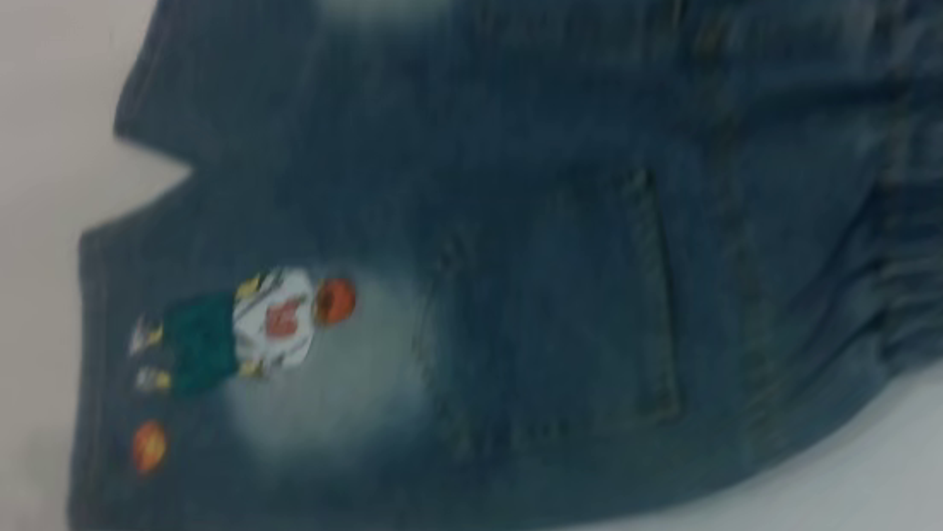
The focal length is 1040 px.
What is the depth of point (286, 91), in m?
0.576
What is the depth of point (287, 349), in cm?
54.1
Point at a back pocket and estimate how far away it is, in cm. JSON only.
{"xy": [544, 335], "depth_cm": 45.9}
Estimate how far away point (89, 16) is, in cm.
69.8
